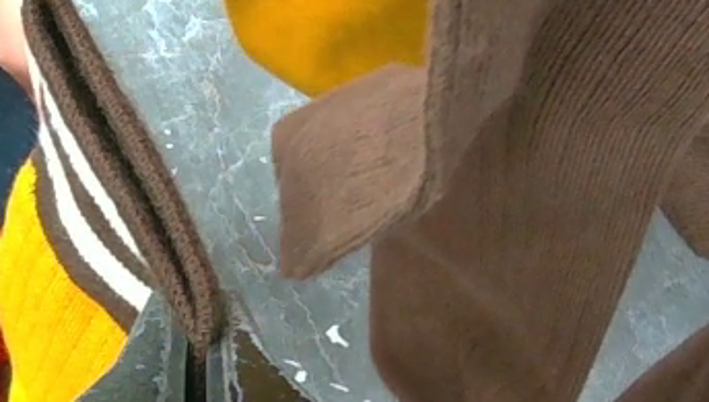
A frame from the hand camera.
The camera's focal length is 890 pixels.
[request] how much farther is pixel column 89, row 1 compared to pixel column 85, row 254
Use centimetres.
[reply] around 27.7 cm
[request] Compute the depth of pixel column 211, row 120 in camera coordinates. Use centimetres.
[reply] around 42.7 cm
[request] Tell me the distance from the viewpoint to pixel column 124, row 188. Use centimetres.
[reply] around 12.8 cm
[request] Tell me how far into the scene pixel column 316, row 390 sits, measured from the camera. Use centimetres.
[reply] around 38.3 cm
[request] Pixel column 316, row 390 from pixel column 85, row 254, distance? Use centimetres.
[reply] around 22.9 cm
